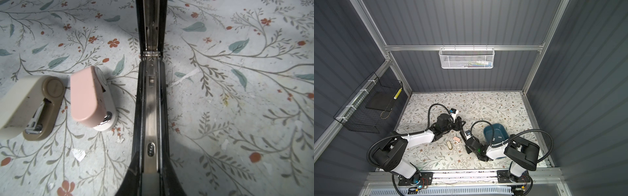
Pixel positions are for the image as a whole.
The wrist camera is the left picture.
**depth of the small pink stapler at (90, 100)**
9.0 cm.

**How much is the width of the small pink stapler at (90, 100)?**
4.4 cm.

